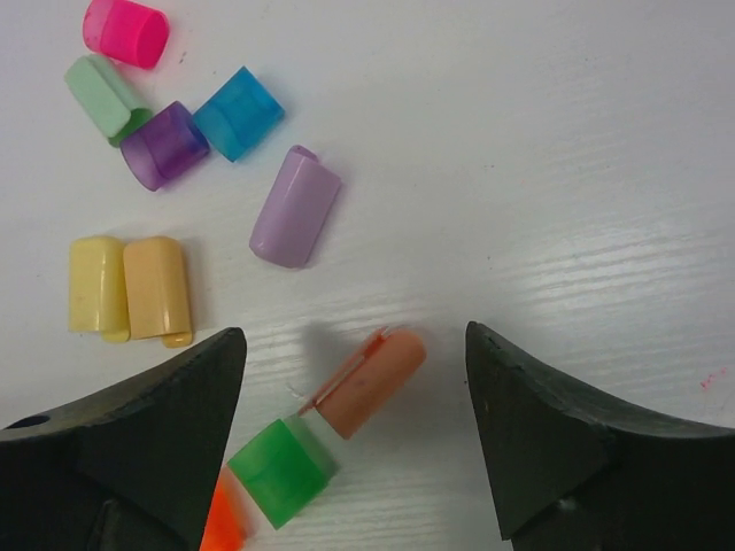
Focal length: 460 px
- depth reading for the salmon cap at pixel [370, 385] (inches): 6.2
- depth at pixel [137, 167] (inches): 7.4
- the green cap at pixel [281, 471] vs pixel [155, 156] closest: green cap at pixel [281, 471]
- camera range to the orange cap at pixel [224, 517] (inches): 6.8
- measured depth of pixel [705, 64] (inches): 6.0
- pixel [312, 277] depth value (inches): 7.0
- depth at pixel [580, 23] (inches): 6.4
